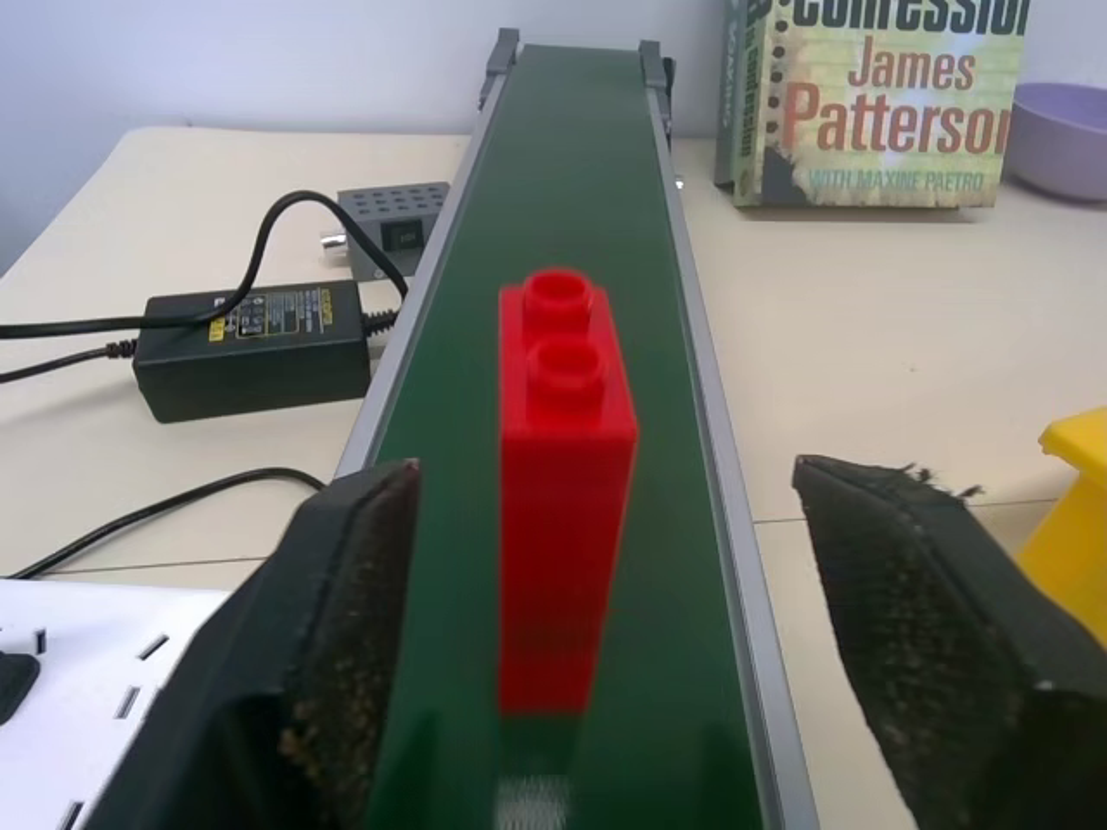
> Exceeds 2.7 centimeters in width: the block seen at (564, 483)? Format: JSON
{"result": false}
